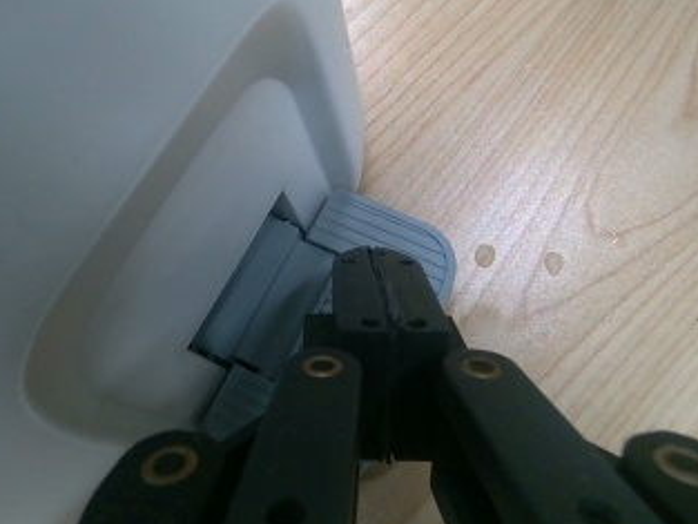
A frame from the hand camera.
From the grey pedal @ 402,230, how far is the spot at pixel 469,384? Round it. Answer in a sentence. -> Going straight from the grey pedal @ 402,230 to the spot at pixel 469,384 covers 0.06m.
Which is farther from the spot the photo was taken from, the spot at pixel 192,308 or the spot at pixel 61,380? Answer in a sentence. -> When the spot at pixel 192,308 and the spot at pixel 61,380 are compared by camera distance, the farther is the spot at pixel 192,308.
The spot at pixel 469,384 and the grey pedal @ 402,230: which is further from the camera? Answer in a sentence. -> Comparing the spot at pixel 469,384 with the grey pedal @ 402,230, the object at greater depth is the grey pedal @ 402,230.
the depth at the spot at pixel 315,380? Round it. Answer in a sentence. -> The range from the camera to the spot at pixel 315,380 is 0.07m.
Depth of the spot at pixel 331,32 from the viewer? Round it. Answer in a sentence. -> The scene depth at the spot at pixel 331,32 is 0.09m.
Find the distance between the spot at pixel 596,195 and the camera. Round it. Answer in a sentence. -> The distance between the lens and the spot at pixel 596,195 is 0.13m.
The spot at pixel 315,380 is how far from the spot at pixel 61,380? Round it. Answer in a sentence. -> The direct distance between the spot at pixel 61,380 and the spot at pixel 315,380 works out to 0.03m.
How far does the camera sit from the spot at pixel 192,228? Round it. Answer in a sentence. -> The spot at pixel 192,228 has a depth from the camera of 0.08m.
